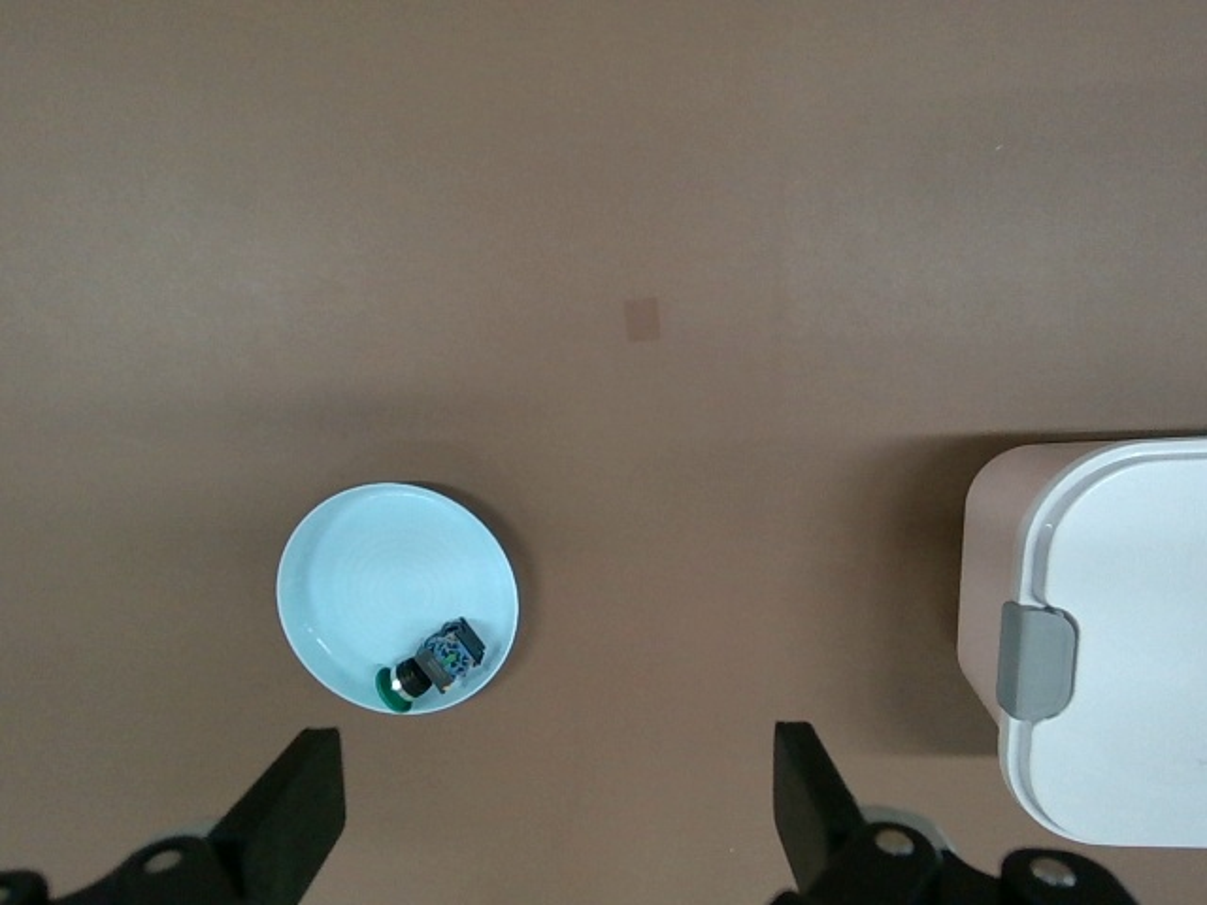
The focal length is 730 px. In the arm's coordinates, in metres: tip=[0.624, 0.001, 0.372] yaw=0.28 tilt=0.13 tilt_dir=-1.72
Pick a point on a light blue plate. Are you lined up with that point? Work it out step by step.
Light blue plate: at (368, 566)
Where the gripper would land: (623, 439)
Gap right in the image ≈ -0.198 m
Gap up in the image ≈ -0.097 m
Image right, in the arm's axes = (cos(yaw), sin(yaw)) = (cos(0.28), sin(0.28)) = (0.961, 0.276)
Image up, in the arm's axes = (-sin(yaw), cos(yaw)) = (-0.276, 0.961)
Move = gap right × image right + gap up × image up = -0.198 × (0.961, 0.276) + (-0.097) × (-0.276, 0.961) = (-0.164, -0.148) m
Target = tip + move = (0.624, 0.001) + (-0.164, -0.148) = (0.460, -0.147) m
Length of the move = √((-0.164)² + (-0.148)²) = 0.221 m
Lined up (within 0.02 m)? 0.221 ≥ 0.02, so no
